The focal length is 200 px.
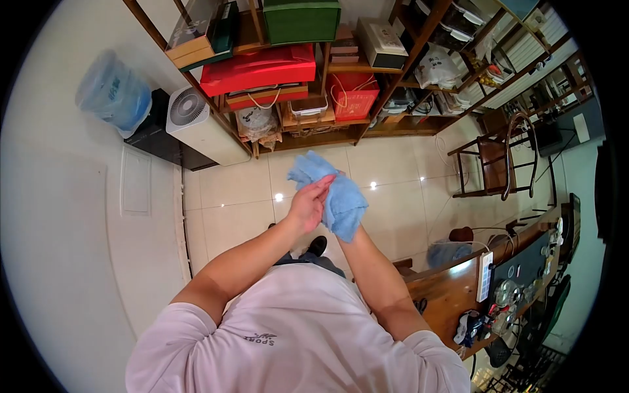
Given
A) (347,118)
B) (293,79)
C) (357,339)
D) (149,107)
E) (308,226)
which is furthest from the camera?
(347,118)

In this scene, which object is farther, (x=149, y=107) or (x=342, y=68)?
(x=149, y=107)

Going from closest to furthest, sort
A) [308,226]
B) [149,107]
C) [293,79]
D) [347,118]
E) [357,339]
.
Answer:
[357,339] → [308,226] → [293,79] → [149,107] → [347,118]

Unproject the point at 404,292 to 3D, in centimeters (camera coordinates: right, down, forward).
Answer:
(21.2, 21.2, 35.1)

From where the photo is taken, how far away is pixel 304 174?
498 millimetres

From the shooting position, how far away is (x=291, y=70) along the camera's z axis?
548mm

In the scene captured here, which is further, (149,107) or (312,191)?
(149,107)

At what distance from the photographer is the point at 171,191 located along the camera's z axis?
1.339m

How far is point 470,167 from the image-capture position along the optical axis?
1.521 meters

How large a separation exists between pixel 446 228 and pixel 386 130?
106.7 centimetres

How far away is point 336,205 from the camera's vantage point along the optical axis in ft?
1.523

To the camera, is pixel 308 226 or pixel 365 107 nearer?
pixel 308 226

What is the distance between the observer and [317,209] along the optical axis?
491mm

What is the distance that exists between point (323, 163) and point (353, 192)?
0.117m

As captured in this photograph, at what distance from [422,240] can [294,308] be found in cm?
161.5

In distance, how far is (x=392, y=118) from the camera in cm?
138.1

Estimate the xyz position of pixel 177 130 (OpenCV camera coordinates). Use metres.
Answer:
(-0.609, -0.298, 0.798)

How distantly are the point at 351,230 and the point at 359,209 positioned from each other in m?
0.056

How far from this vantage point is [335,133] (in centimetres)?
140.7

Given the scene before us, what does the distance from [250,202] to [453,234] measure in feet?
5.952

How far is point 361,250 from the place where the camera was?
425 mm

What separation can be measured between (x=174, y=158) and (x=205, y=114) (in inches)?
33.47

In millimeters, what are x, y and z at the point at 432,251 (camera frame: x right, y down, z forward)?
(1100, 504, 1432)
